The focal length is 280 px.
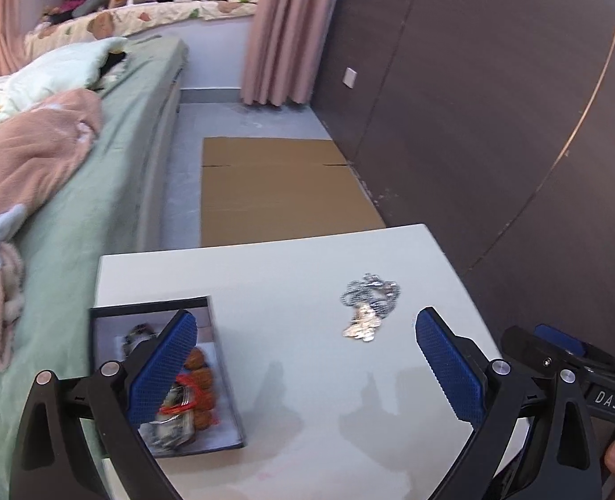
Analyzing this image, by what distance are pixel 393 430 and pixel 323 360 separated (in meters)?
0.102

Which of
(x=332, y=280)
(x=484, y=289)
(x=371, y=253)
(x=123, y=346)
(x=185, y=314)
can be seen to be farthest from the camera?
(x=484, y=289)

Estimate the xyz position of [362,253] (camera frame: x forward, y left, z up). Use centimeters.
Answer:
(34.2, -6.9, -0.5)

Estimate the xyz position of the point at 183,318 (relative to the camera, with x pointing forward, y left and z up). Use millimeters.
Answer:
(95, 47, -27)

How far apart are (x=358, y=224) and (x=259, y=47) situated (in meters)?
1.064

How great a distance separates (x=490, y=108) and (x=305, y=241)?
25.46 inches

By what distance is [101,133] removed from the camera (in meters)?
0.393

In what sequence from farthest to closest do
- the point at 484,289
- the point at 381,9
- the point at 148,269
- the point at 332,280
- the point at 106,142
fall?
the point at 381,9 > the point at 484,289 > the point at 106,142 > the point at 332,280 > the point at 148,269

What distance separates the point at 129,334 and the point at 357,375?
214 mm

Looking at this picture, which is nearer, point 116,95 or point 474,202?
point 116,95

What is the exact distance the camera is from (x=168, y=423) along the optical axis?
152 mm

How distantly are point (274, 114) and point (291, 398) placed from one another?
160.8cm

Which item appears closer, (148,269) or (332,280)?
(148,269)

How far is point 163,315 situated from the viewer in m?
0.196

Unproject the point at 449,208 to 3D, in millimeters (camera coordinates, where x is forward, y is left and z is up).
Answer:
(754, -434, 122)

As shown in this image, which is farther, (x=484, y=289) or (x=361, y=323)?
(x=484, y=289)

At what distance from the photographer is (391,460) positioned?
0.193m

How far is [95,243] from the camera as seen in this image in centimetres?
26.9

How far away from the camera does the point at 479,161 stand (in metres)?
0.620

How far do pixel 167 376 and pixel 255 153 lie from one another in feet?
4.076

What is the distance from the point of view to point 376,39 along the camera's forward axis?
2.989ft

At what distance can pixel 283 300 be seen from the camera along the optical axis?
28.0 centimetres

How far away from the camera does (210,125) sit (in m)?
1.293
